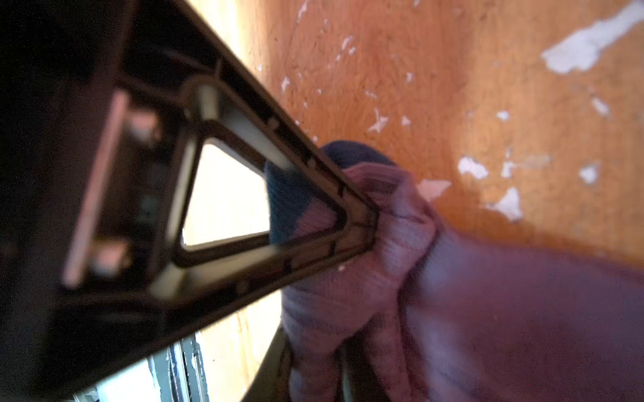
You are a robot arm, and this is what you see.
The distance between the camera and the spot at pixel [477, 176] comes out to 8 centimeters.
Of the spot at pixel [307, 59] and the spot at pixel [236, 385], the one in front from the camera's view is the spot at pixel [307, 59].
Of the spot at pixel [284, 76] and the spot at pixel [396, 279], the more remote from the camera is the spot at pixel [284, 76].
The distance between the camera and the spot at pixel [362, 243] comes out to 8 centimeters.
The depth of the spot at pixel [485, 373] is 8 centimeters.
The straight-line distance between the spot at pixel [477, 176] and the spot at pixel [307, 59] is 8 centimeters.
